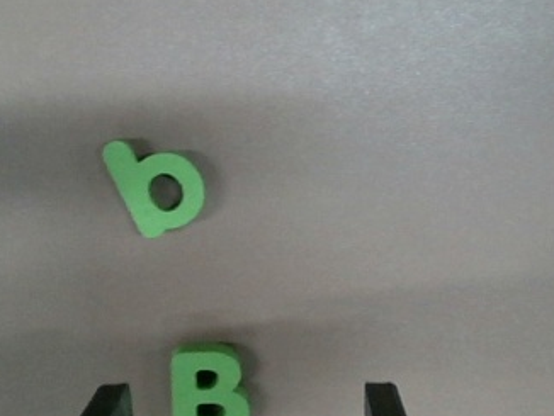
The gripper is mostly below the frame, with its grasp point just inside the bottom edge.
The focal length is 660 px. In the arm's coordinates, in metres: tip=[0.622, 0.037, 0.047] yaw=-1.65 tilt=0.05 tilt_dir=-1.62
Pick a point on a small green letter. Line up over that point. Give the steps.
Small green letter: at (206, 369)
Going straight down, the gripper lands at: (248, 334)
Offset right in the image ≈ -0.013 m
Offset up in the image ≈ -0.008 m
Image right, in the arm's axes = (cos(yaw), sin(yaw)) = (cos(-1.65), sin(-1.65)) = (-0.079, -0.997)
Image up, in the arm's axes = (-sin(yaw), cos(yaw)) = (0.997, -0.079)
Move = offset right × image right + offset up × image up = -0.013 × (-0.079, -0.997) + (-0.008) × (0.997, -0.079) = (-0.007, 0.014) m
Target = tip + move = (0.622, 0.037) + (-0.007, 0.014) = (0.615, 0.051) m
Length of the move = √((-0.007)² + 0.014²) = 0.016 m
Already lined up (within 0.02 m)? 0.016 < 0.02, so yes
